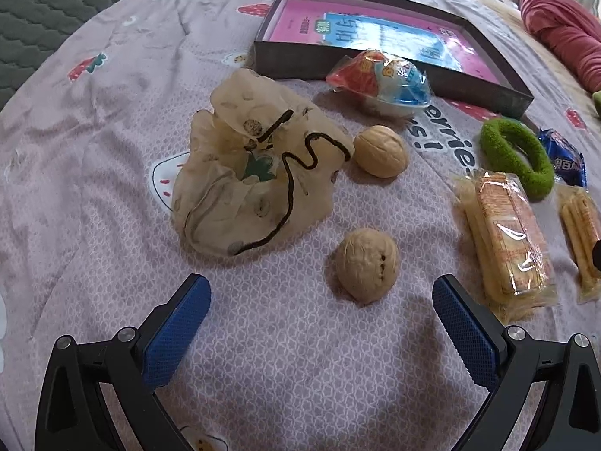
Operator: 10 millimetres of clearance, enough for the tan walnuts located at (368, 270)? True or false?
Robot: False.
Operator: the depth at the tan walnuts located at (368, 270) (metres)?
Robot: 0.109 metres.
